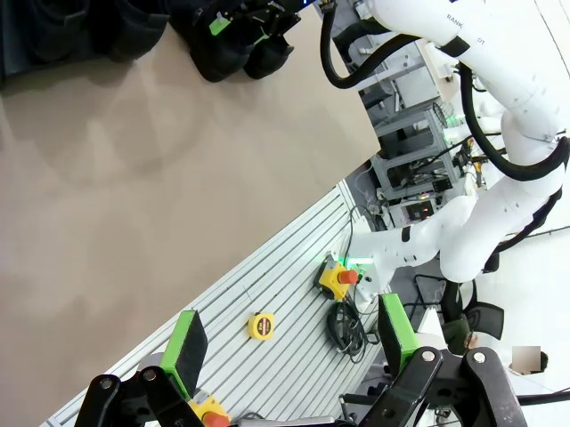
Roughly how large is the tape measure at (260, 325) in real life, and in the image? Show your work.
True span ≈ 5.9 cm
Endpoints: (260, 313), (260, 340)
Apparent span = 340 − 313 = 27 px
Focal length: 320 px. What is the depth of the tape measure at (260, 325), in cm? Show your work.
Depth = focal length × true span ÷ apparent span = 320 × 5.9 ÷ 27 = 69.9 cm
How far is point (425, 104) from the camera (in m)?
2.603
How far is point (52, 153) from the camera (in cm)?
32.8
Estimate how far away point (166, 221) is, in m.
0.438
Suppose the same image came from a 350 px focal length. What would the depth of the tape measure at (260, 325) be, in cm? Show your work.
Depth = focal length × true span ÷ apparent span = 350 × 5.9 ÷ 27 = 76.5 cm
